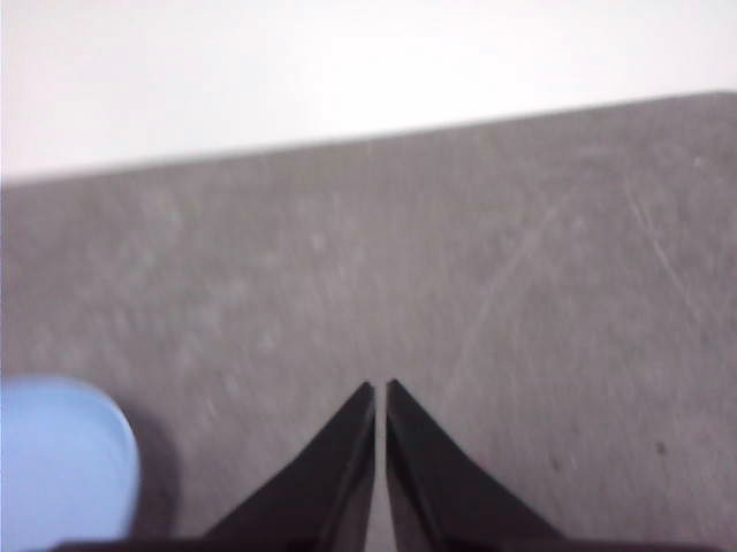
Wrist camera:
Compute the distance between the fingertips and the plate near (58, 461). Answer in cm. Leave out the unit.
25.0

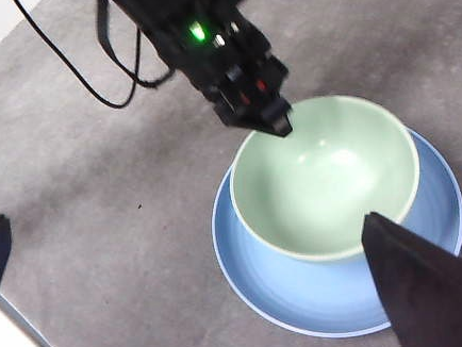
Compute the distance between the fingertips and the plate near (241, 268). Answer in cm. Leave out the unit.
30.2

